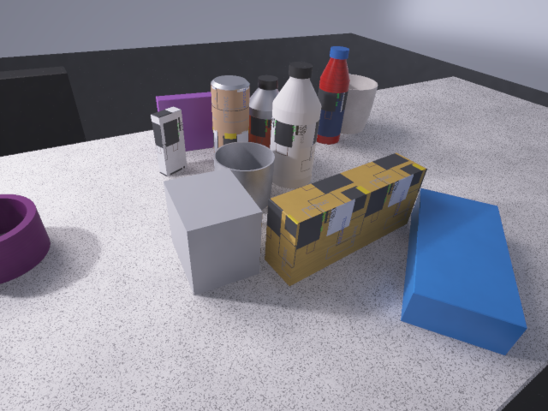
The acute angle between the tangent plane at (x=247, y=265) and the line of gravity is 0°.
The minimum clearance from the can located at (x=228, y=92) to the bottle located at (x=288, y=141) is 3.6 cm.
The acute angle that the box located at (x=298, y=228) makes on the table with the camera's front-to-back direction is 52°.
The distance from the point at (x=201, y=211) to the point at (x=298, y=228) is 9.1 cm.
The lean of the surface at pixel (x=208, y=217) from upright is 90°.
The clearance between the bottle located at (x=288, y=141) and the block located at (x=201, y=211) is 11.6 cm.
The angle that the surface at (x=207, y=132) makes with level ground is 90°.
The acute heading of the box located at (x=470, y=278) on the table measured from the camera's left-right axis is 69°.
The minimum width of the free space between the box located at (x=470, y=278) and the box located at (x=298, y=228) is 0.4 cm.
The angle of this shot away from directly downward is 54°.
